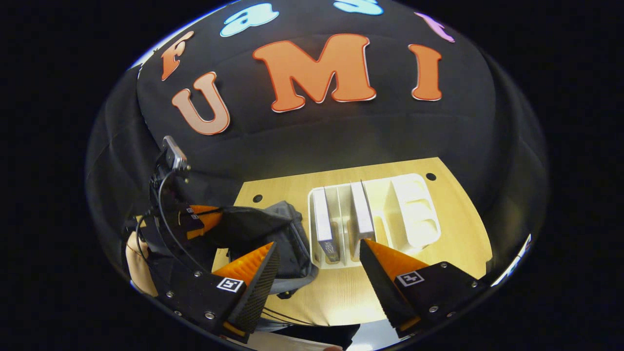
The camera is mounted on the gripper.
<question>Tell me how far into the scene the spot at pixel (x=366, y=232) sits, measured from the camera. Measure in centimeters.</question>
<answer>Estimated at 27.8 centimeters.</answer>
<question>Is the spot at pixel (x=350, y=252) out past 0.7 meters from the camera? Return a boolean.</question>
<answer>False</answer>
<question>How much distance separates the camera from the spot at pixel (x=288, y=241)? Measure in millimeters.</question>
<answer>Maybe 508 millimeters.</answer>
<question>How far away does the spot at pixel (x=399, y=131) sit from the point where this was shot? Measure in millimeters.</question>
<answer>About 571 millimeters.</answer>
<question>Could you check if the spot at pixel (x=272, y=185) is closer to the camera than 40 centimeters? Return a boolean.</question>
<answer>False</answer>
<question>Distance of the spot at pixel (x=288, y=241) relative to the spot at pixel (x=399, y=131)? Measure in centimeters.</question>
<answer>Roughly 66.7 centimeters.</answer>
